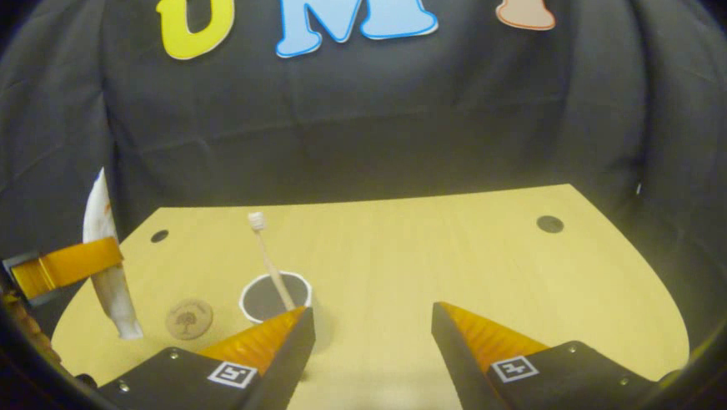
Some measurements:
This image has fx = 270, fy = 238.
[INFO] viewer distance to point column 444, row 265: 373 millimetres
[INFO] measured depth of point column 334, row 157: 592 millimetres
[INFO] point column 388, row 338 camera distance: 281 millimetres
